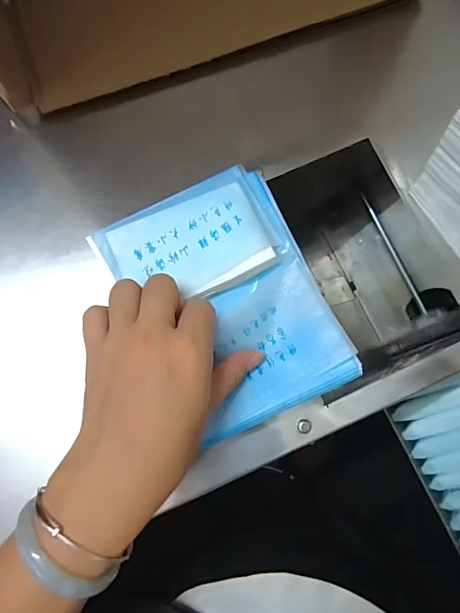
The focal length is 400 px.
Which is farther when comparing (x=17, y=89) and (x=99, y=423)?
(x=17, y=89)

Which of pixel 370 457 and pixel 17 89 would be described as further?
pixel 370 457

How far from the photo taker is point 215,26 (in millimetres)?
403

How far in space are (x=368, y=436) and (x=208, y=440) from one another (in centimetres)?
30.5

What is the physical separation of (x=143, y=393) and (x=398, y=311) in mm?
334

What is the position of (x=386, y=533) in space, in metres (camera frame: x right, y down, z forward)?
(0.175, 0.253, 0.448)

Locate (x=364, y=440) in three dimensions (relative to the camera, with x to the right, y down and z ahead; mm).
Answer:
(163, 161, 484)

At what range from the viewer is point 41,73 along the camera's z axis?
0.324m

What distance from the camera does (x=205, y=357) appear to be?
21.7cm

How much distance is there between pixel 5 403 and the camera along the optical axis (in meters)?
0.879

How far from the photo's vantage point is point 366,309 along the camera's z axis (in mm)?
463

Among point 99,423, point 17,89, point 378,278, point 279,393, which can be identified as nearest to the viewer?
point 99,423

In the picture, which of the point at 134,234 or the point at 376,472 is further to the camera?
the point at 376,472

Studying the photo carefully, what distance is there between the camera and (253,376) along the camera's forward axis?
0.879 feet

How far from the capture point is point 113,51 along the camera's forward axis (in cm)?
36.8

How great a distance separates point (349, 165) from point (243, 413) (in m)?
0.335

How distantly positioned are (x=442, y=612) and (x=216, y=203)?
1.533 feet

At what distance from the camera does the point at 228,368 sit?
253 mm

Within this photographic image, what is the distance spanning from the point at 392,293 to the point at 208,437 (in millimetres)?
291

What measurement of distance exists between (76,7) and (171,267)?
27.9cm

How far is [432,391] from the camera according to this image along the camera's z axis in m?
0.360

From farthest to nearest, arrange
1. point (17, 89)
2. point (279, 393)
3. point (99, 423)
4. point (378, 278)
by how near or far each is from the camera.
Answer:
point (378, 278) → point (17, 89) → point (279, 393) → point (99, 423)

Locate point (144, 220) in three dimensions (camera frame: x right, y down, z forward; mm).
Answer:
(-60, -60, 280)
